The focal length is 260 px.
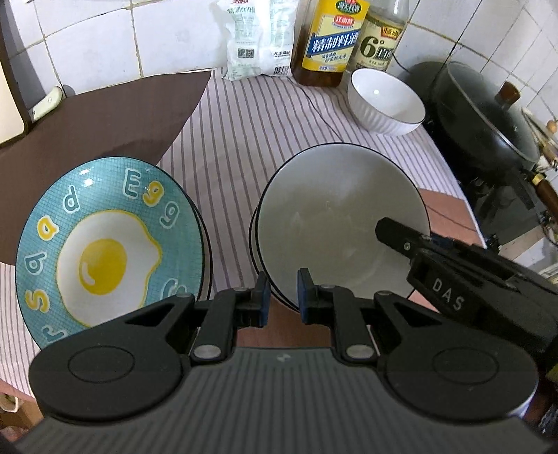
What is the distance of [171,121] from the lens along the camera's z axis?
29.5 cm

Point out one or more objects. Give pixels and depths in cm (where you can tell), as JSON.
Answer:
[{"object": "yellow-labelled bottle", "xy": [324, 45], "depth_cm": 30.6}, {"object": "striped cloth", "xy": [243, 139], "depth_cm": 29.6}, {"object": "clear bottle", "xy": [379, 38]}]

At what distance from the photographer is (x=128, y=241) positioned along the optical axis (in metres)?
0.211

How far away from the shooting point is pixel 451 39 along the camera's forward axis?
367 mm

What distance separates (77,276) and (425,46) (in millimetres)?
655

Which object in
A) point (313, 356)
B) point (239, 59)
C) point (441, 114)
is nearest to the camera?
point (313, 356)

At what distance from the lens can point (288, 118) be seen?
1.081ft

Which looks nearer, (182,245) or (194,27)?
(182,245)

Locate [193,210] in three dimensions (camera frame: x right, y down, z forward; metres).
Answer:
(-0.068, -0.005, 0.196)

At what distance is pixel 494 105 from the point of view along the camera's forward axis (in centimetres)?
35.3

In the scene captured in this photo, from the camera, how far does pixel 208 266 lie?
206mm

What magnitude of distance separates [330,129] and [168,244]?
0.811 ft

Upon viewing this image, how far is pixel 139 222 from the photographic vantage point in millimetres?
216

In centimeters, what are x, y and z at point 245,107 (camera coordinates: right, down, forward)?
(-4.8, -14.4, 32.4)

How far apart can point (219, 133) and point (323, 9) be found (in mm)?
214

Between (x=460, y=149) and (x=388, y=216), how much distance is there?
0.304 meters

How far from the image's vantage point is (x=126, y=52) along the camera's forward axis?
28.6 centimetres

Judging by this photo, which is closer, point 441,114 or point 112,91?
point 112,91
